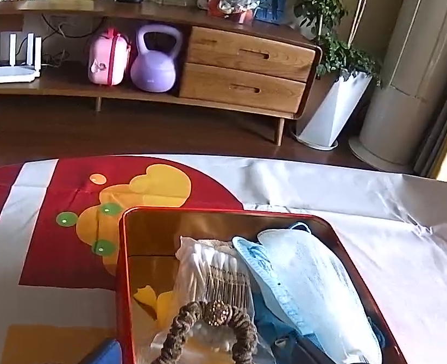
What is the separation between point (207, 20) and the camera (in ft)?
4.790

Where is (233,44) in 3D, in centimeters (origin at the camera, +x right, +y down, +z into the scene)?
(4.1, -51.7, 146.5)

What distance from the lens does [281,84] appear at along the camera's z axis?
1583 mm

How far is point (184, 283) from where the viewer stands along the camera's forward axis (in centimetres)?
24.3

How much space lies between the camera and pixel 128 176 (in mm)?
450

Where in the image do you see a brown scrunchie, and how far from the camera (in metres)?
[164,355], 0.204 metres

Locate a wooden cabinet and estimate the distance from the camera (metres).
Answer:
(244, 66), 1.522 metres

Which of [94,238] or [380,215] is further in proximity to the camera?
[380,215]

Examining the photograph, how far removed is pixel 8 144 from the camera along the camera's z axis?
52.17 inches

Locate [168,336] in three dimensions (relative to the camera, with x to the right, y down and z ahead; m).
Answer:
(-0.030, 0.083, 0.207)

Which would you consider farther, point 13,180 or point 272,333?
point 13,180

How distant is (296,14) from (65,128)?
3.532ft

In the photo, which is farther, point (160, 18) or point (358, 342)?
point (160, 18)

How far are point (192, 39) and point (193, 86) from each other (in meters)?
0.187

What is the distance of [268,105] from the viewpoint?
5.346 feet

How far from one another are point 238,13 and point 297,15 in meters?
0.310

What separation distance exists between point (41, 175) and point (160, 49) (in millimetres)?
1194

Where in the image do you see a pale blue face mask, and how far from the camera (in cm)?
(315, 279), 25.8 cm

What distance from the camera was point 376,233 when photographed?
46.5cm

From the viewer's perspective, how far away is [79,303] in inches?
11.39
